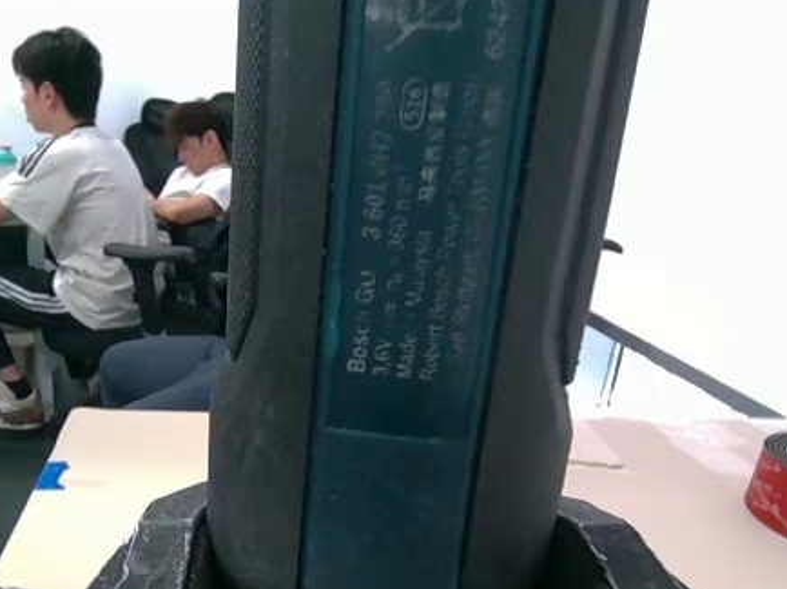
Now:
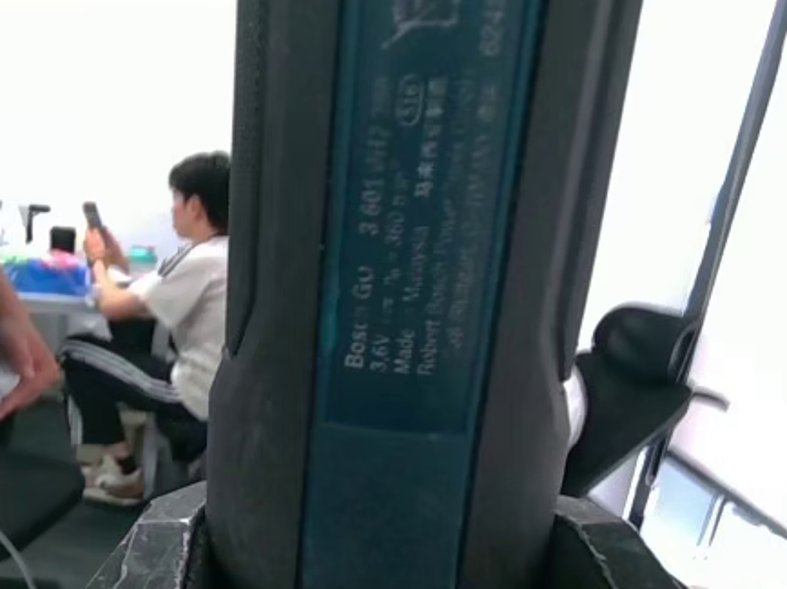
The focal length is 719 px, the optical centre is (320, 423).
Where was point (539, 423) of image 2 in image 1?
on the gripper
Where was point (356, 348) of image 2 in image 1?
moved
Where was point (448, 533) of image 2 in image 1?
on the gripper
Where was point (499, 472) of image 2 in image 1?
on the gripper
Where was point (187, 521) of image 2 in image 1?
on the gripper
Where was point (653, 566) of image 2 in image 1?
on the gripper
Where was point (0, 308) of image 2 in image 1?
out of view
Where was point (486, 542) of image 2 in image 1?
on the gripper
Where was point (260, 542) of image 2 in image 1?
on the gripper
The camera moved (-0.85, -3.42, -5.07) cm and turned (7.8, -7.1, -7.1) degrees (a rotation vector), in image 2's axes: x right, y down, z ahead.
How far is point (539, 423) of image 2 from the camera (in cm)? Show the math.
In image 1: it moves with the camera, so can't triangulate
Depth ≈ 6.7 cm
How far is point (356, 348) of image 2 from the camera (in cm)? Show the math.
In image 1: it moved, so can't triangulate
Depth ≈ 6.2 cm
